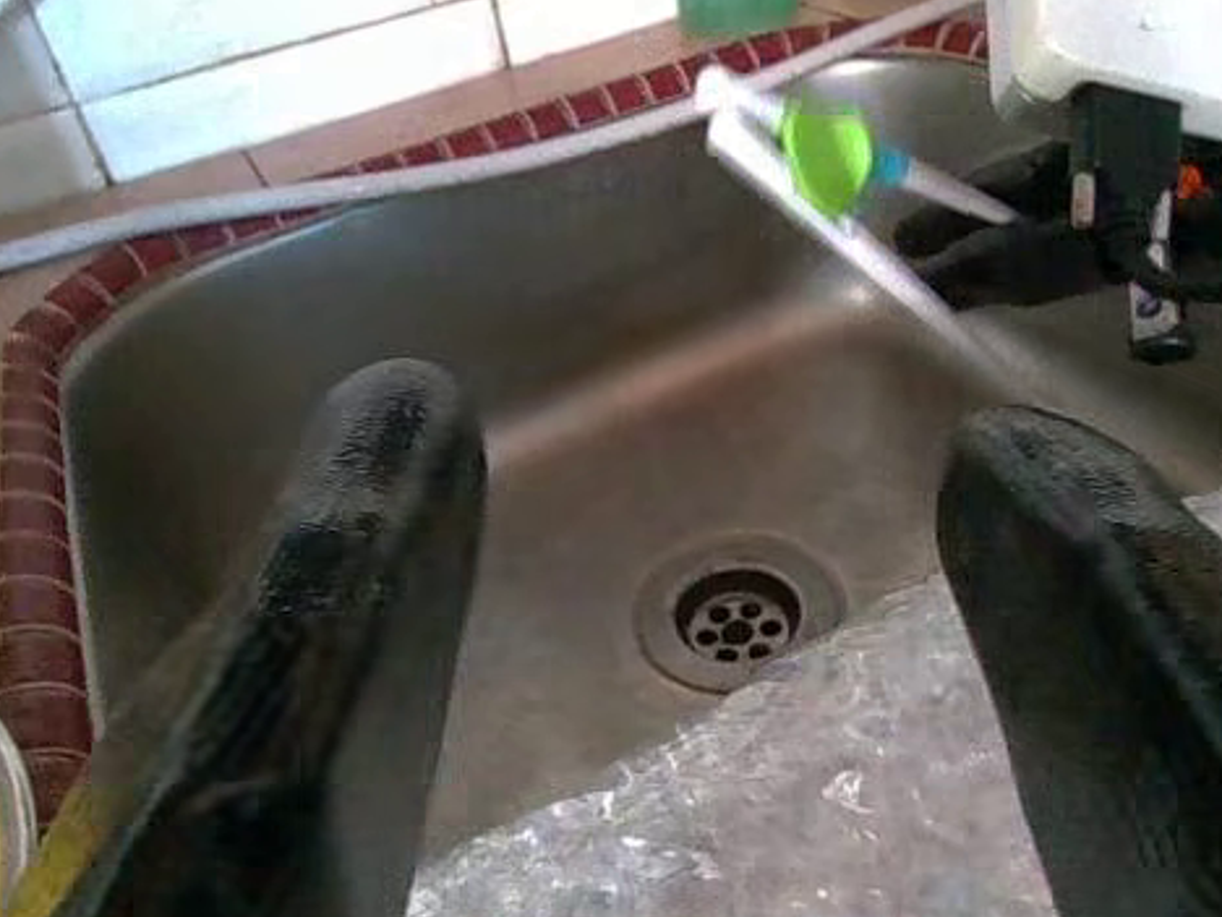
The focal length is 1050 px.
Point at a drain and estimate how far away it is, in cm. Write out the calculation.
Location: (735, 602)
Opposite edges: (648, 657), (807, 557)
Apparent size = √((807 − 648)² + (657 − 557)²) = 188 px
True size ≈ 8.3 cm
Depth = focal length × true size ÷ apparent size = 1050 × 8.3 ÷ 188 = 46.4 cm
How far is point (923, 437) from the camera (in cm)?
49.9
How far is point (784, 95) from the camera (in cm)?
48.9
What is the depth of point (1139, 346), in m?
0.233
